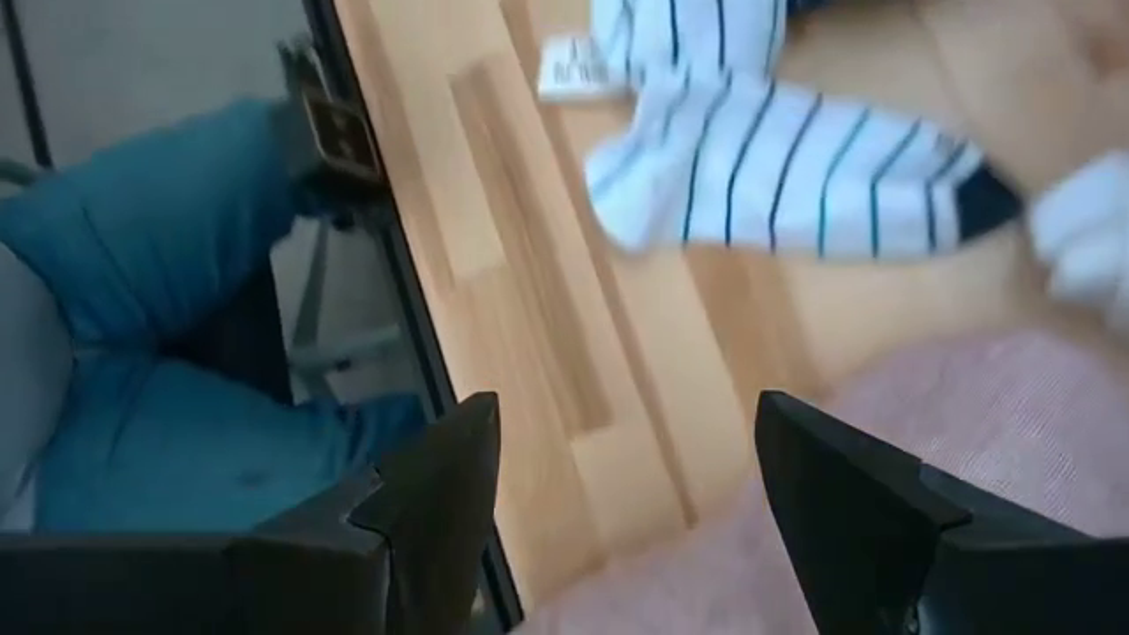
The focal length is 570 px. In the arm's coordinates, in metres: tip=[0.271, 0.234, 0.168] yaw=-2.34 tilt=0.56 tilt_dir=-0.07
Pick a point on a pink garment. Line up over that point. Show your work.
Pink garment: pixel (988, 461)
Spot straight below the gripper: (732, 381)
Offset right in the image ≈ 0.101 m
Offset up in the image ≈ -0.031 m
Image right, in the arm's axes = (cos(yaw), sin(yaw)) = (cos(-2.34), sin(-2.34)) = (-0.696, -0.718)
Image up, in the arm's axes = (-sin(yaw), cos(yaw)) = (0.718, -0.696)
Move = offset right × image right + offset up × image up = 0.101 × (-0.696, -0.718) + (-0.031) × (0.718, -0.696) = (-0.093, -0.051) m
New position = tip + move = (0.271, 0.234) + (-0.093, -0.051) = (0.178, 0.183) m
Length of the move = √((-0.093)² + (-0.051)²) = 0.106 m
Lined up to begin with (within 0.02 m)? 0.106 ≥ 0.02, so no
